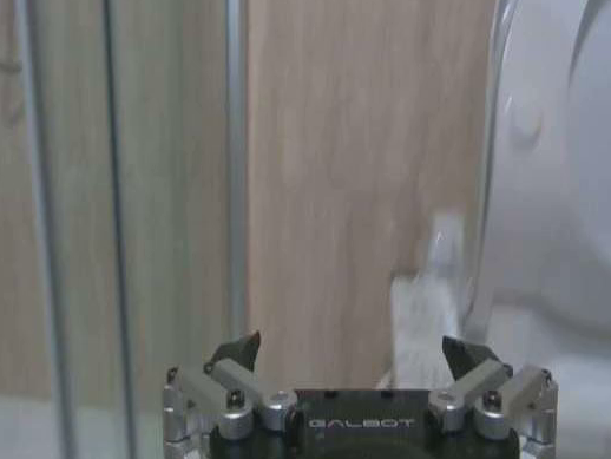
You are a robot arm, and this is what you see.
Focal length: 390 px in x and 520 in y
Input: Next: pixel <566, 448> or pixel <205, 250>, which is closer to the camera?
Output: Pixel <566, 448> is in front.
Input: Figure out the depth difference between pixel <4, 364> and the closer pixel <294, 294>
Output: Roughly 18.4 centimetres.
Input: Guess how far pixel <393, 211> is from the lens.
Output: Pixel <393, 211> sits about 76.8 centimetres away.
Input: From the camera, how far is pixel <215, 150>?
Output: 76.5 centimetres, roughly.
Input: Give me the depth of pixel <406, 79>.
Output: That's 74.0 centimetres.
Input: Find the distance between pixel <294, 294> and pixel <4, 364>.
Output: Around 74.7 centimetres, point to point.
